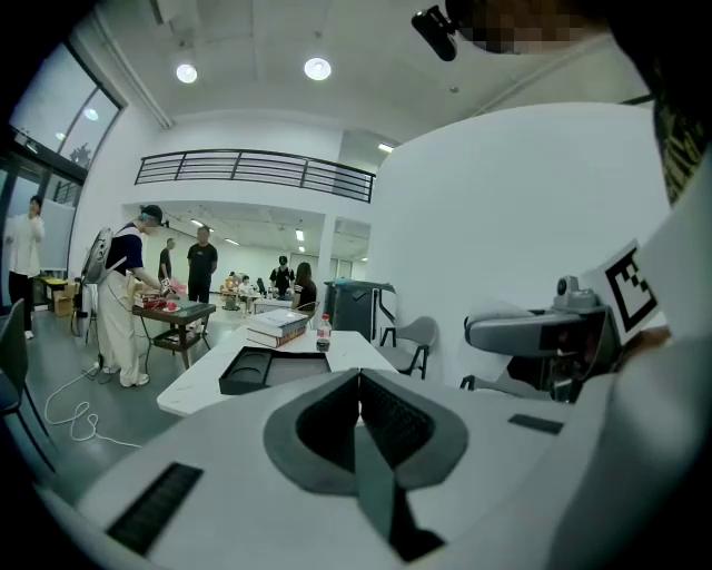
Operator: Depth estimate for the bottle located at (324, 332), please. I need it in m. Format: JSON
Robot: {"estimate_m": 0.68}
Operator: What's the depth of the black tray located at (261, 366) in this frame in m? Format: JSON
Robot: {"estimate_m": 0.45}
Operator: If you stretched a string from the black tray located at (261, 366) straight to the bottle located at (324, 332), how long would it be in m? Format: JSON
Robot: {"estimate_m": 0.28}
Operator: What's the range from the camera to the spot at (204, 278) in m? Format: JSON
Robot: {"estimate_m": 1.78}
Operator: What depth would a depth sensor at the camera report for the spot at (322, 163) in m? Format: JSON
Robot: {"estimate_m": 3.19}
